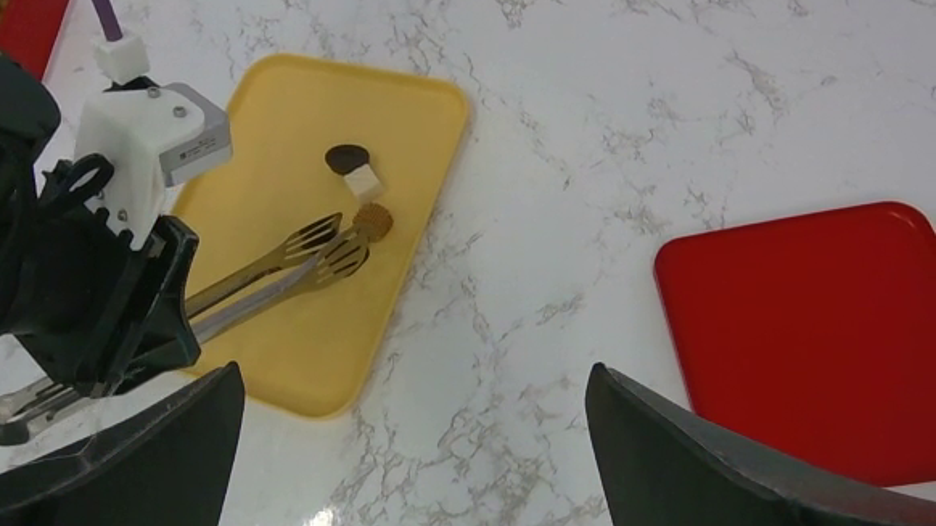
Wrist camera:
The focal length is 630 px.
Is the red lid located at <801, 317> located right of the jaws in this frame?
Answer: Yep
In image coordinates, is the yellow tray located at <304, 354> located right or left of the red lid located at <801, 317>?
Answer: left
